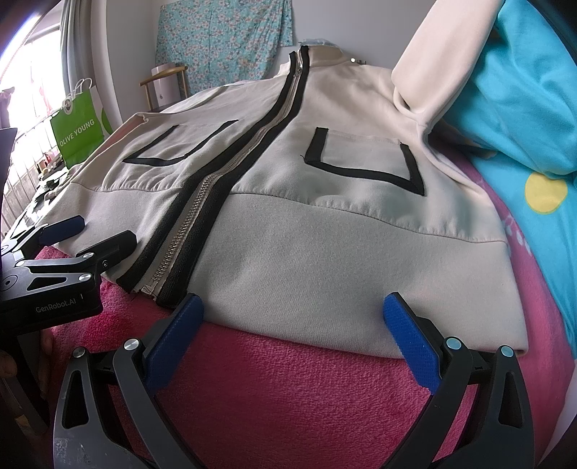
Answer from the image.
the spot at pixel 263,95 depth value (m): 0.31
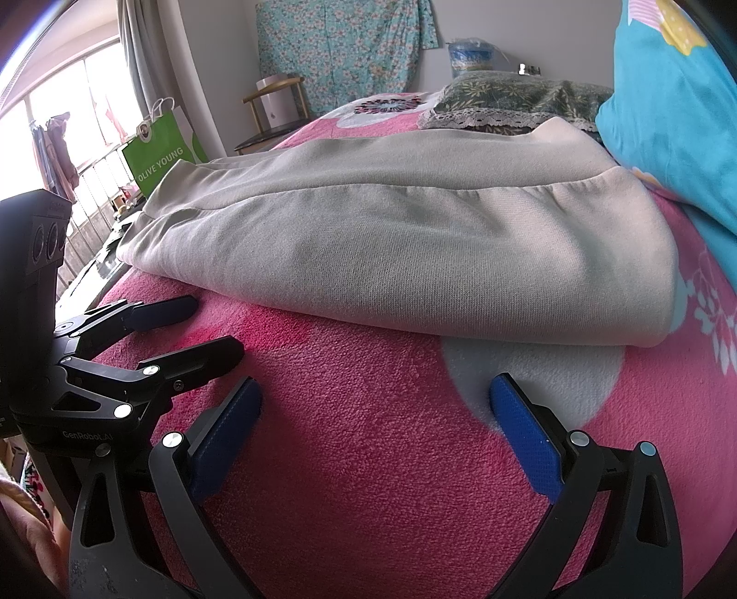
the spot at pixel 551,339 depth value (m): 0.09
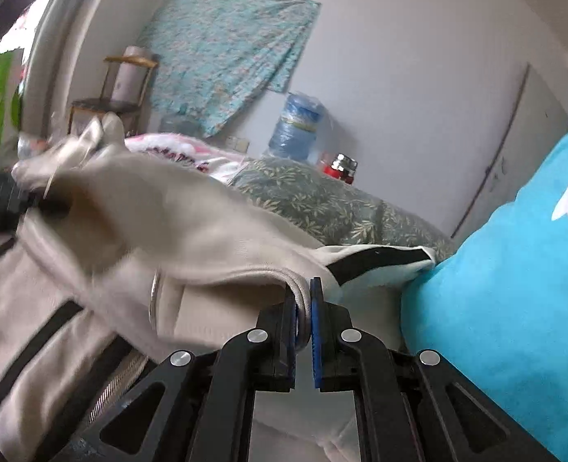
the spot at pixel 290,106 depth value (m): 1.31
